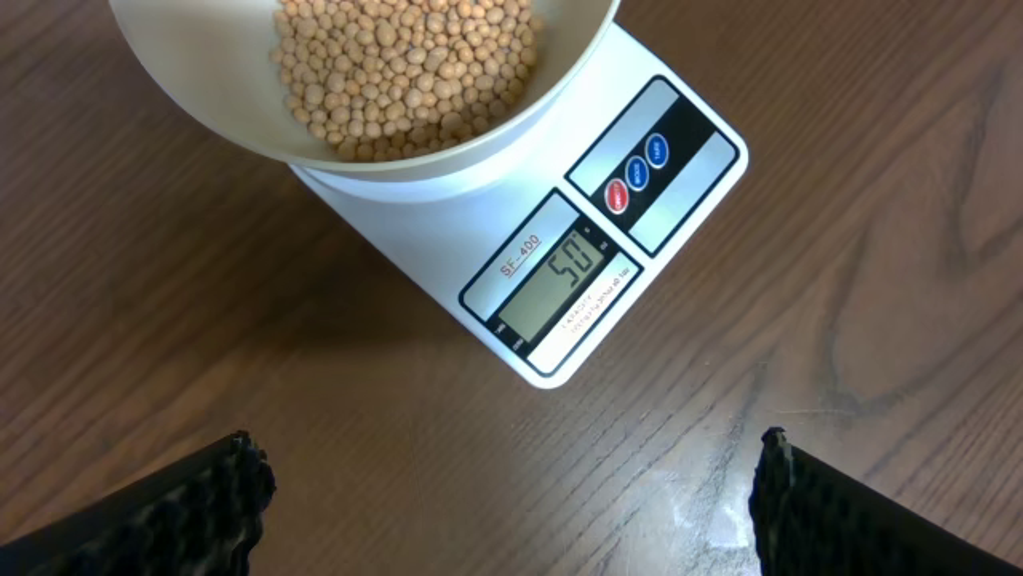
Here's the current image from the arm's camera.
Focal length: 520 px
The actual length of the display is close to 5 cm.
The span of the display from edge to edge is 2 cm.
